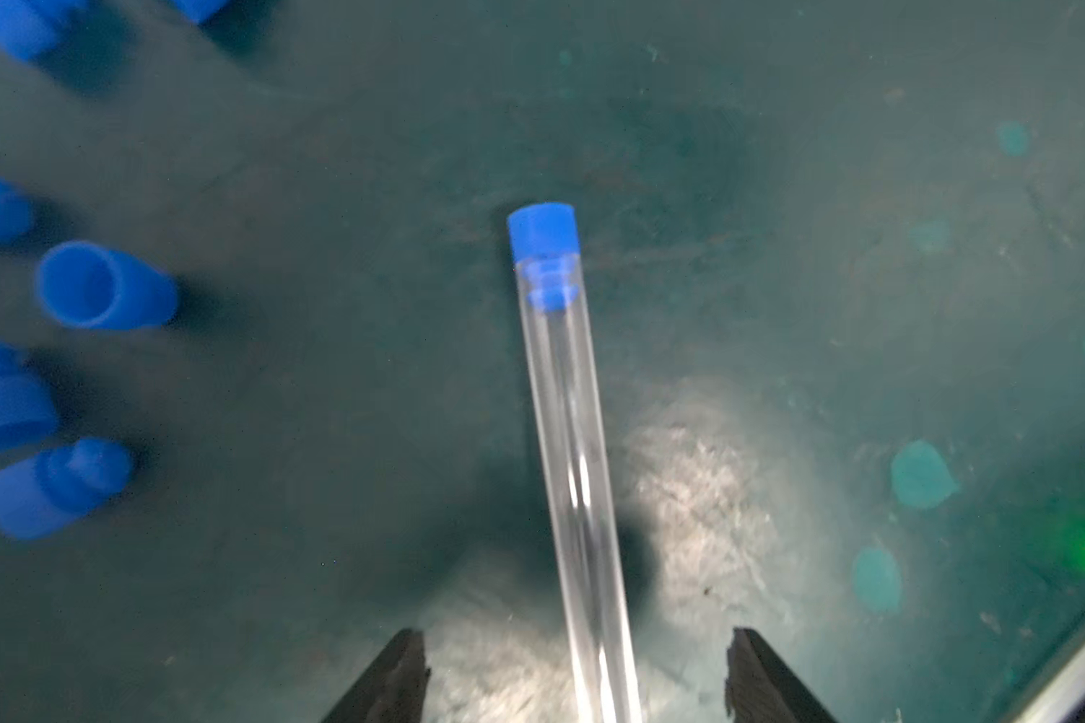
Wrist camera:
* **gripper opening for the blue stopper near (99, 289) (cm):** 1.4
